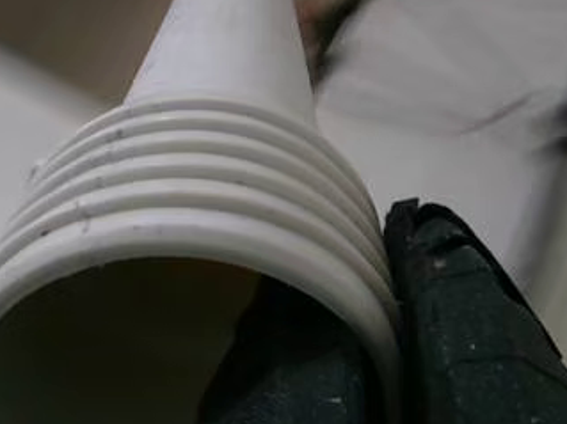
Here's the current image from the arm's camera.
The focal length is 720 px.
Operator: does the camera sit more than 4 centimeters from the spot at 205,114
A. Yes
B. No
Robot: A.
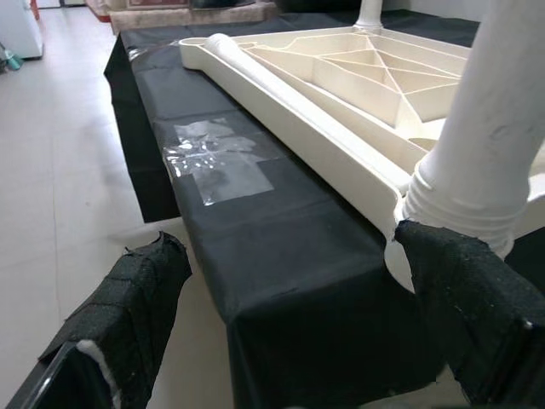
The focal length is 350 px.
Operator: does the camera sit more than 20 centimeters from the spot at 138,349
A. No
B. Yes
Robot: A.
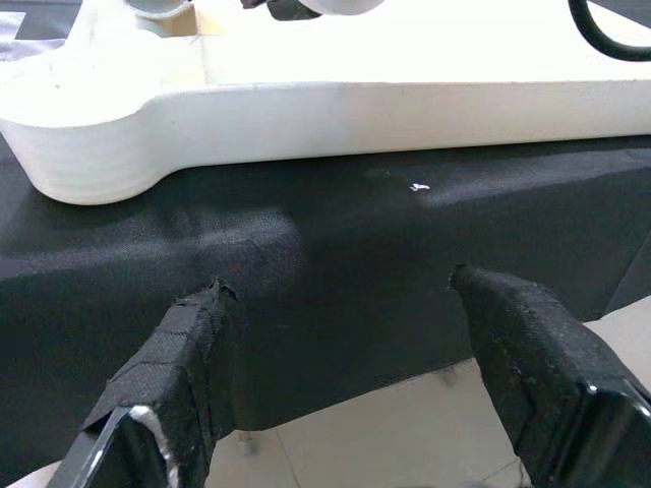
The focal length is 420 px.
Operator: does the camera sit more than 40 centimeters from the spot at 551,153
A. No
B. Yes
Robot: A.
